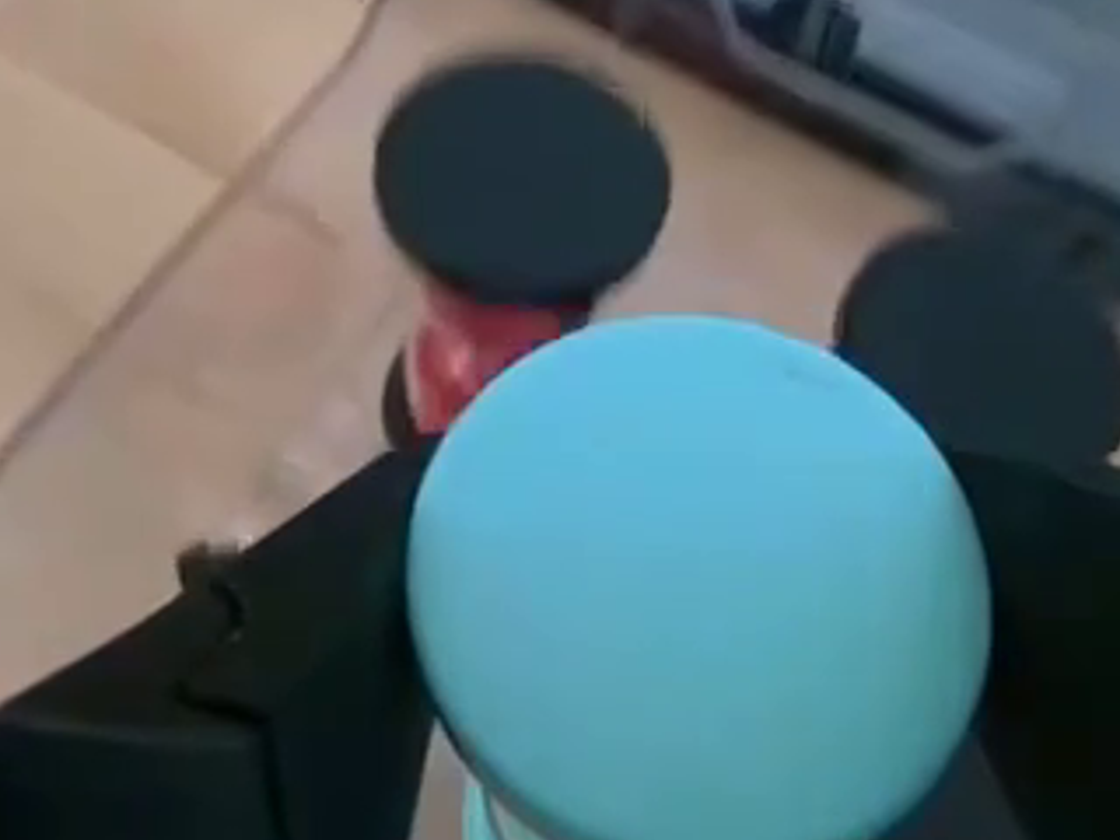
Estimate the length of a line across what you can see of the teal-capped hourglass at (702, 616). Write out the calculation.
Actual span ≈ 4.2 cm
Opposite edges: (433, 683), (976, 550)
Span in the image = √((976 - 433)² + (683 - 550)²) = 559 px
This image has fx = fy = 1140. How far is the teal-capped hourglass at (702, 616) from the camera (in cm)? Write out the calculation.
Depth = focal length · actual span / span in the image = 1140 · 4.2 / 559 = 8.6 cm
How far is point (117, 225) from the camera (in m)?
0.275
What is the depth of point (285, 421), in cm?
25.8
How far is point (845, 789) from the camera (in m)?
0.077
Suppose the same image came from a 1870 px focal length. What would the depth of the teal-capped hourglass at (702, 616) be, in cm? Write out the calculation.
Depth = focal length · actual span / span in the image = 1870 · 4.2 / 559 = 14.1 cm
